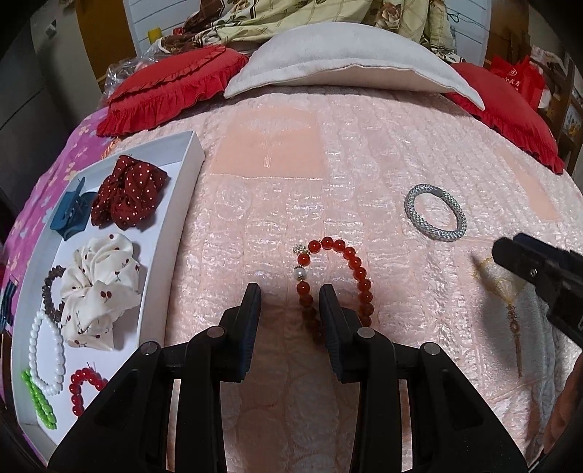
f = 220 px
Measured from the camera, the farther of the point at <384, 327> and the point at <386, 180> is the point at <386, 180>.
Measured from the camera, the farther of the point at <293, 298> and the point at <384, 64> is the point at <384, 64>.
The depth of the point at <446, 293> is 120mm.
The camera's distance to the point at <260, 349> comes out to 114mm.
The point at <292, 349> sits 112mm from the camera.
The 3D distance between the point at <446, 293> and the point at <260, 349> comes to 124mm.
